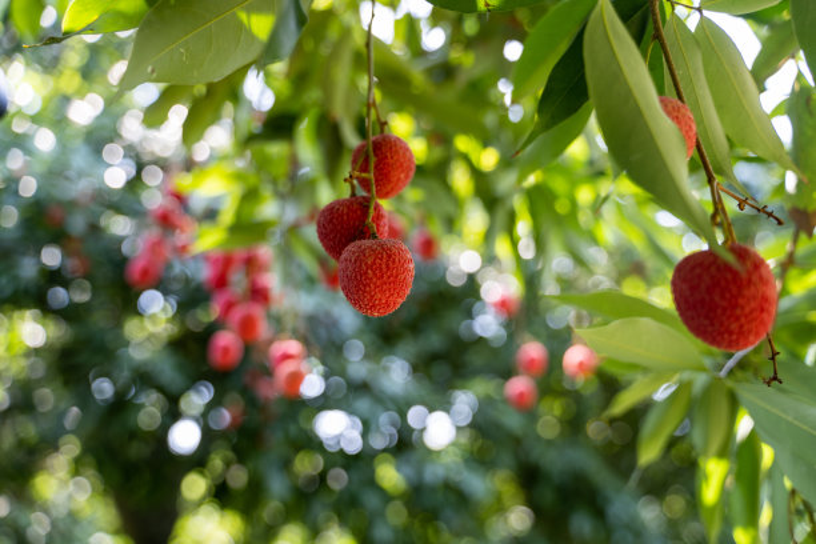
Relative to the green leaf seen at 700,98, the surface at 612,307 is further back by 10.4 centimetres.
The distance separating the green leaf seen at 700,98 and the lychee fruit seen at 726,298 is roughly 7.3 centimetres.
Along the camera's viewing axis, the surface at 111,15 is 32.9 centimetres out.
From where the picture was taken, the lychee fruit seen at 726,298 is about 29.7 centimetres away.
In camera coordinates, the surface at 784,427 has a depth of 35.6 centimetres.
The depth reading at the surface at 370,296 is 32.1 centimetres.
